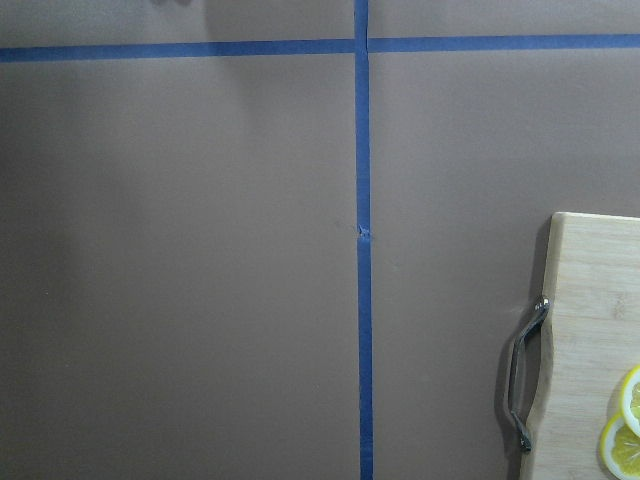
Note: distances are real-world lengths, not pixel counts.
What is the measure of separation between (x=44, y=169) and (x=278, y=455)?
0.914ft

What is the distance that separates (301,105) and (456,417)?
0.861 ft

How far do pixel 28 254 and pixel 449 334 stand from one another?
322mm

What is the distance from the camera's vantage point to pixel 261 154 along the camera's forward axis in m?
0.342

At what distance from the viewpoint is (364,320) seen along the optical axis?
351 mm

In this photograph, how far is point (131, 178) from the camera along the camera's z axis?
34.4cm

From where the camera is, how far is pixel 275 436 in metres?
0.358

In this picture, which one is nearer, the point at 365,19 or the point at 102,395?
the point at 365,19

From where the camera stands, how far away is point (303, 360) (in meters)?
0.354

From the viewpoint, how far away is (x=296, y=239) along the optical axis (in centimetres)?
34.7

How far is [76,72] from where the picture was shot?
0.338m

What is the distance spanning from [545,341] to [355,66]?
0.800 feet

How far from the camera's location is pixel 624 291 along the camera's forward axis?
1.089 ft

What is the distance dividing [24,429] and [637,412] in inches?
18.05

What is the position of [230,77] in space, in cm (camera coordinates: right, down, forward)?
(-6.5, -12.0, 33.8)

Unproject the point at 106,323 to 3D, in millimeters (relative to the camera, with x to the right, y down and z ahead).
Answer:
(-162, 61, 353)

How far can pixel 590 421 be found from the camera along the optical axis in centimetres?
33.8

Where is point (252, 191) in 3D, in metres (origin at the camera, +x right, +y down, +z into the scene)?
(-0.050, -0.038, 0.344)

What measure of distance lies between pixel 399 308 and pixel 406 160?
0.362 ft
